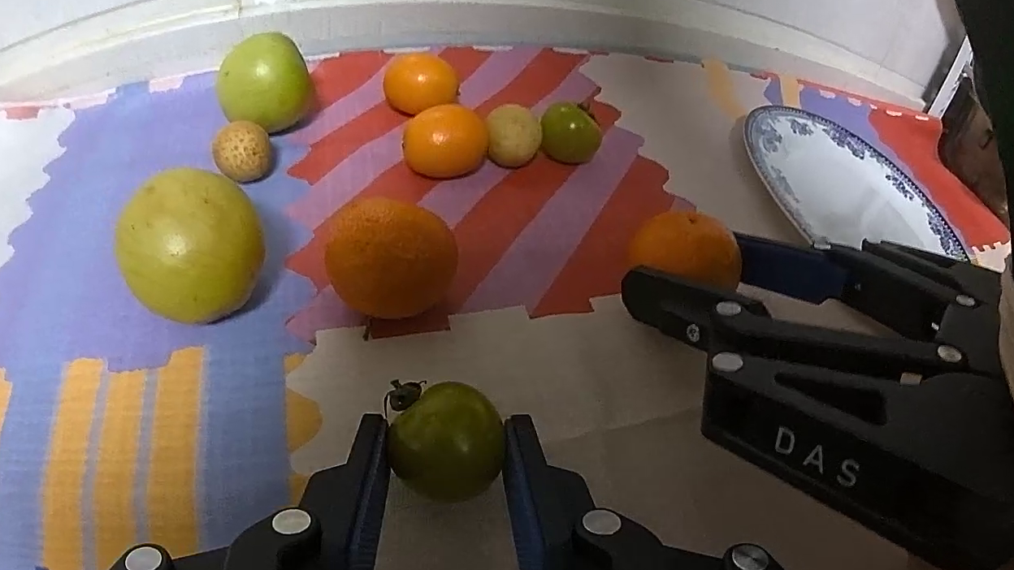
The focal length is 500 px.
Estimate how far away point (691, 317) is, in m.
0.126
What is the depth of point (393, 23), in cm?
25.0
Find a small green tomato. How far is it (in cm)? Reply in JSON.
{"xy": [446, 442], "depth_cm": 10.3}
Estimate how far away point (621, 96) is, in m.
0.269
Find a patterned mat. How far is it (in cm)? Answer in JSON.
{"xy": [44, 442], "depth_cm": 11.9}
